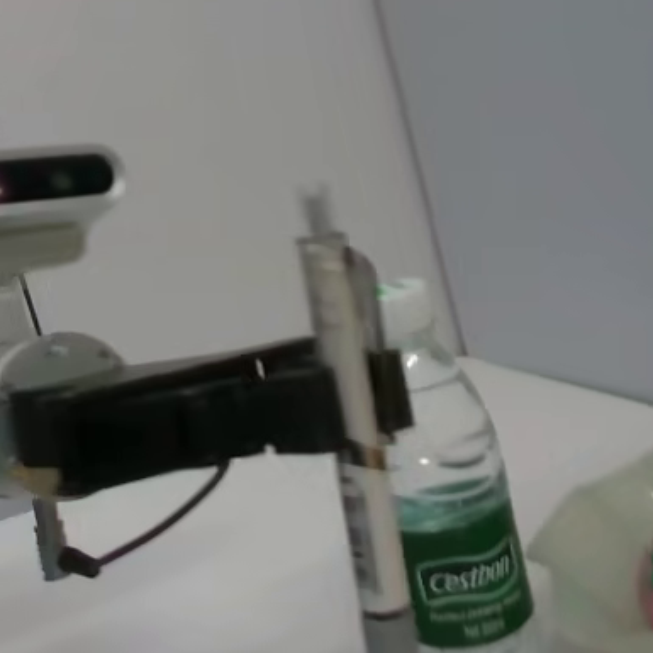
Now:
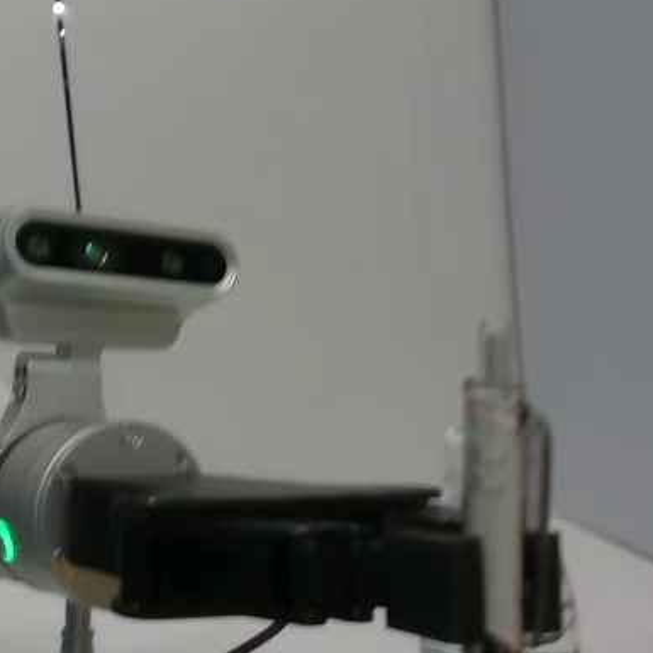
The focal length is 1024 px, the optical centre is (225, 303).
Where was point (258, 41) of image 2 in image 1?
out of view
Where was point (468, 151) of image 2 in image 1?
[349, 31]
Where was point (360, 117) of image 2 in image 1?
[238, 16]
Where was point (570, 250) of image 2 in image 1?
[458, 110]
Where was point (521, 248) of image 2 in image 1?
[414, 117]
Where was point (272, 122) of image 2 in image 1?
[153, 36]
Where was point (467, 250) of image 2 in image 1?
[364, 128]
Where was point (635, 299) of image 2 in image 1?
[523, 146]
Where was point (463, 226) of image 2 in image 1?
[356, 105]
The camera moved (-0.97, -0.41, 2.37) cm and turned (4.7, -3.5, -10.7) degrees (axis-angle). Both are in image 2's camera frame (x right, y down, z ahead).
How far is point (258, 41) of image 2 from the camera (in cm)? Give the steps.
Same point in image 1: out of view, so can't triangulate
Estimated depth ≈ 80.7 cm
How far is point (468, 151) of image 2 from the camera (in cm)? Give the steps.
Same point in image 1: (349, 31)
Lens distortion: small
Corrected for the turn = (349, 31) rotated by (-4.7, 3.5, 10.7) degrees = (450, 150)
Shift in x = 450 - 468 = -18 px
Pixels from centre = 450 - 225 = 225 px
Depth = (focal length × move right - pixels from centre × move ahead) / shift = (1024 × (-0.97) - 225 × 2.37) / (-18) = (-993.28 - 533.25) / (-18) = -1526.53 / (-18) = 84.8 cm
